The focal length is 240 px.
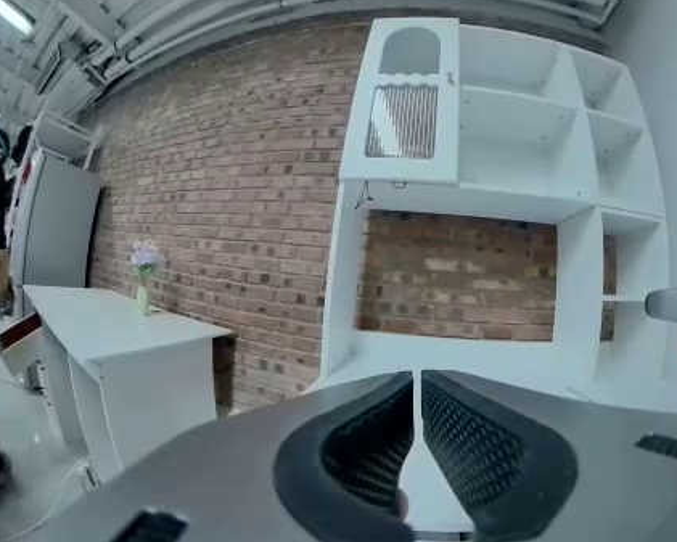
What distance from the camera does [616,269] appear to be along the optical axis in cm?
49.8

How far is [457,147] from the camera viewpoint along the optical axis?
0.492m

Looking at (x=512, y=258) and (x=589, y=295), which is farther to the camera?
(x=512, y=258)

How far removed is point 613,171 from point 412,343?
100.7 cm

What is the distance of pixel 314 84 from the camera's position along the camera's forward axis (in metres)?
1.002

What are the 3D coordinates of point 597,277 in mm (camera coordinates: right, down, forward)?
(629, 26, 382)

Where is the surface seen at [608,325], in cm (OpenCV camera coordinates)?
(96.8, 23.0, 53.1)

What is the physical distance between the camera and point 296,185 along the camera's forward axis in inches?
38.80

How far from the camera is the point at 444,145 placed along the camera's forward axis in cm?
50.3

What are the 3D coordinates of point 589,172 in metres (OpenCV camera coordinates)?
(0.650, -0.267, 0.391)

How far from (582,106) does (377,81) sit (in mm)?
638

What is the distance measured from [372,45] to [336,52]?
0.568m

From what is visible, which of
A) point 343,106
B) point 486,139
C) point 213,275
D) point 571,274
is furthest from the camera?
point 213,275

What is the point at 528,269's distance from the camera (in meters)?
0.687

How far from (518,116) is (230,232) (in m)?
1.197

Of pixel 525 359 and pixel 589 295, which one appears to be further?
pixel 525 359

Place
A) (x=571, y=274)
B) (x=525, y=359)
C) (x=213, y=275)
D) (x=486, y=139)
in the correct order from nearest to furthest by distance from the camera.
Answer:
(x=571, y=274), (x=525, y=359), (x=486, y=139), (x=213, y=275)

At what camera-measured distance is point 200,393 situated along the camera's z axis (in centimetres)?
86.8

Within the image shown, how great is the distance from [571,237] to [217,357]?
4.743 ft

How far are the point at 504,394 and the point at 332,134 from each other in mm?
1082

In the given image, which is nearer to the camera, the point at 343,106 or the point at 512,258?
the point at 512,258

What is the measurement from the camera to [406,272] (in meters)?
0.827

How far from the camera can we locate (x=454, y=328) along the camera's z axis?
30.17 inches
